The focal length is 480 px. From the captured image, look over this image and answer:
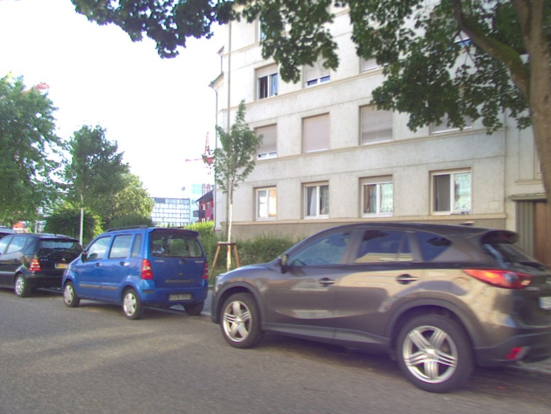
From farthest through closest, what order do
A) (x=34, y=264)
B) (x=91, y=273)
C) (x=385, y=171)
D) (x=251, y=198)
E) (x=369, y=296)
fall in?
(x=251, y=198), (x=385, y=171), (x=34, y=264), (x=91, y=273), (x=369, y=296)

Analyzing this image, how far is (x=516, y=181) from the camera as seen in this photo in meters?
16.4

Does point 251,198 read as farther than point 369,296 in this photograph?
Yes

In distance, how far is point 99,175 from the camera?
813 inches

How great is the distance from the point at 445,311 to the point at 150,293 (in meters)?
5.49

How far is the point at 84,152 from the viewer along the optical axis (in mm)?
18858

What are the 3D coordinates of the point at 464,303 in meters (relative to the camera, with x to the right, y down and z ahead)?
(1.75, 0.87, 4.38)

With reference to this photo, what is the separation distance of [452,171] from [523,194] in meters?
2.60

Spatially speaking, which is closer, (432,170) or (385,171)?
(432,170)

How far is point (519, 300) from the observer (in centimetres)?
428

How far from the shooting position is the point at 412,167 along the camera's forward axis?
1884 centimetres

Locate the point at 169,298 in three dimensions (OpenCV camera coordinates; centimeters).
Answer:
(-192, 161, 870)

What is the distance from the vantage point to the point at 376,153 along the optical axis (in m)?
19.9

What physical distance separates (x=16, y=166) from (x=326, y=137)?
17.1 metres

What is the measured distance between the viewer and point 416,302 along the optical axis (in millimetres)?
4625

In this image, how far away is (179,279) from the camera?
8.88 meters

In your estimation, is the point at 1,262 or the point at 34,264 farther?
the point at 1,262

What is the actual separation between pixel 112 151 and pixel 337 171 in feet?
32.0

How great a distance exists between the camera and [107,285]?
904 cm

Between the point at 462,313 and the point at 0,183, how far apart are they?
26266mm

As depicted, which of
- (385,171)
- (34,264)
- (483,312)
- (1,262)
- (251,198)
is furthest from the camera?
(251,198)

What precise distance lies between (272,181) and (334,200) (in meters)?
3.88

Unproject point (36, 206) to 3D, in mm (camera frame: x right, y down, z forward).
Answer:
(-13327, -1, 27094)
